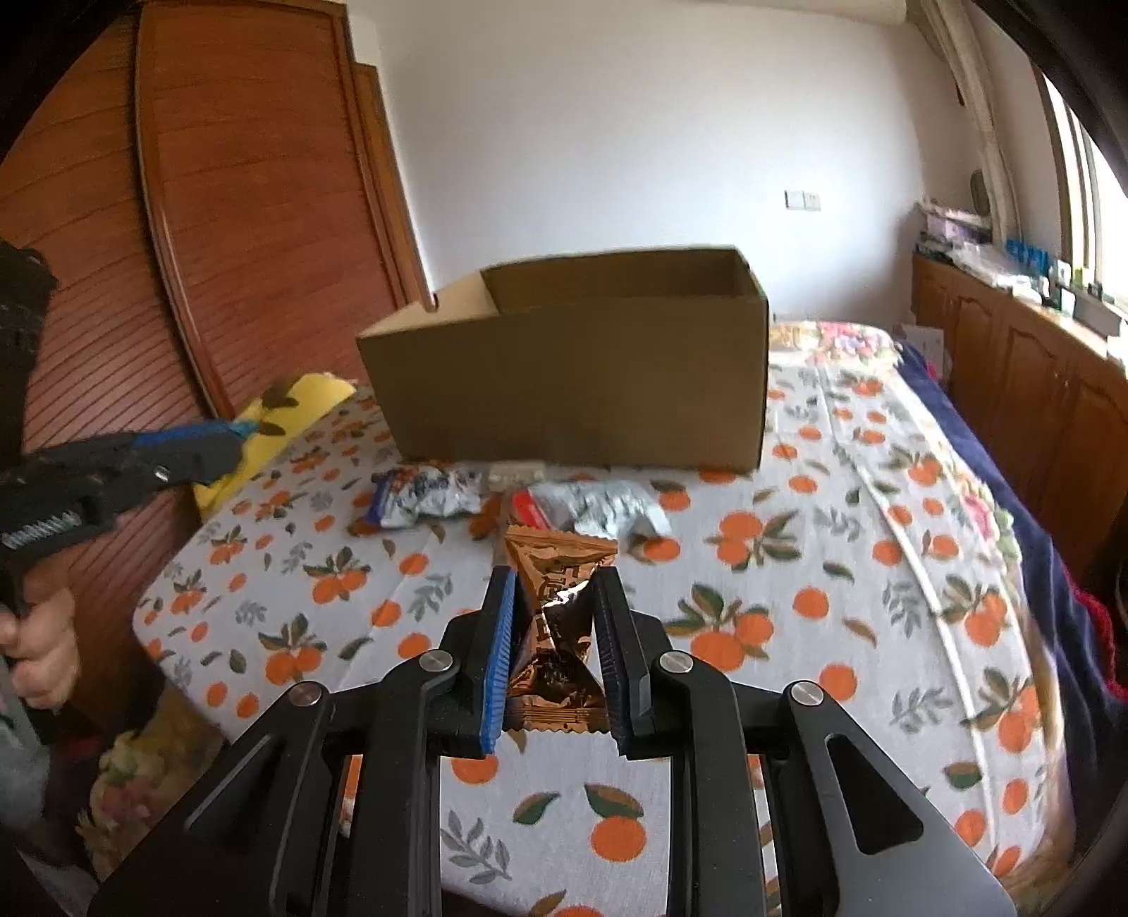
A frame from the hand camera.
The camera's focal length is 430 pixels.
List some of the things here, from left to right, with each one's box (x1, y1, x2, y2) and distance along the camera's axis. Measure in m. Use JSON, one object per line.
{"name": "yellow cloth", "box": [193, 373, 355, 521], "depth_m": 0.662}
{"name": "brown cardboard box", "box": [358, 248, 768, 470], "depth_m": 0.252}
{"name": "silver snack packet", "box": [366, 465, 482, 529], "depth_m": 0.308}
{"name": "silver snack packet", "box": [511, 480, 672, 542], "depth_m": 0.248}
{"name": "white light switch", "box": [785, 190, 806, 209], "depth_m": 1.439}

